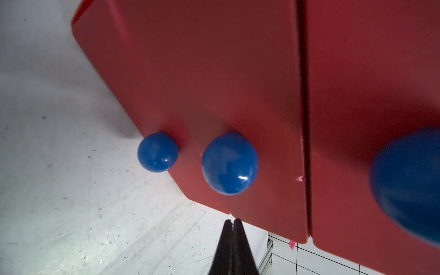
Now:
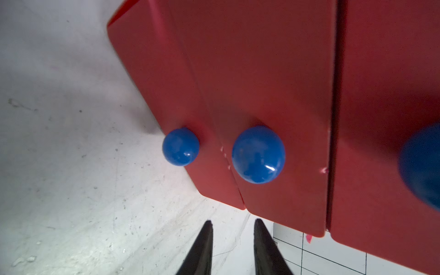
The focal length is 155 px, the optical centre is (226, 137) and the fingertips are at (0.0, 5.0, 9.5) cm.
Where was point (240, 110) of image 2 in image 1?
[212, 115]
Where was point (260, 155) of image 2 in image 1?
[232, 164]
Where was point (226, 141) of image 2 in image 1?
[201, 148]
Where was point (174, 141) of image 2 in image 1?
[150, 146]
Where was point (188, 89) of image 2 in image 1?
[159, 91]
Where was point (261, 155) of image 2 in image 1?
[233, 164]
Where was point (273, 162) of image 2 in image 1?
[246, 171]
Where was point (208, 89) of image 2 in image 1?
[178, 92]
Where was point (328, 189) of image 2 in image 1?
[307, 198]
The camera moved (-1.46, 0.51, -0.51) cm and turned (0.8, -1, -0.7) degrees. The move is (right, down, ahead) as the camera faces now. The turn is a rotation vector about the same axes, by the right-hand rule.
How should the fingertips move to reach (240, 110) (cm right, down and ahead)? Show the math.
Same point in image 1: (212, 115)
Lens distortion: small
Corrected for the turn = (212, 115) rotated by (-0.8, 1, 0.7) degrees = (215, 117)
Disparity in x = 215 - 240 = -25 px
Pixels from centre = 215 - 226 = -11 px
Depth = (focal length * move right - pixels from centre * move ahead) / disparity = (155 * (-1.46) - (-11) * (-0.51)) / (-25) = (-226.3 - 5.61) / (-25) = -231.91 / (-25) = 9.3 cm
Right of the camera = (x - centre x) * depth / focal length = (240 - 226) * 9.3 / 155 = 0.8 cm
Down from the camera = (y - centre y) * depth / focal length = (110 - 137) * 9.3 / 155 = -1.6 cm
From the fingertips = (right, down, depth) - fingertips = (0.8, -1.6, 9.3) - (0.0, 5.0, 9.5) = (0.8, -6.6, -0.2) cm
If I closed now, would that point be between the fingertips? no
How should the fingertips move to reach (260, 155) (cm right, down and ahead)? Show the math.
Same point in image 1: (232, 164)
Lens distortion: small
Corrected for the turn = (232, 164) rotated by (-0.8, 1, 0.7) degrees = (234, 166)
Disparity in x = 234 - 260 = -26 px
Pixels from centre = 234 - 226 = 8 px
Depth = (focal length * move right - pixels from centre * move ahead) / disparity = (155 * (-1.46) - 8 * (-0.51)) / (-26) = (-226.3 - (-4.08)) / (-26) = -222.22 / (-26) = 8.5 cm
Right of the camera = (x - centre x) * depth / focal length = (260 - 226) * 8.5 / 155 = 1.9 cm
Down from the camera = (y - centre y) * depth / focal length = (155 - 137) * 8.5 / 155 = 1.0 cm
From the fingertips = (right, down, depth) - fingertips = (1.9, 1.0, 8.5) - (0.0, 5.0, 9.5) = (1.9, -4.0, -1.0) cm
If I closed now, would that point be between the fingertips? no
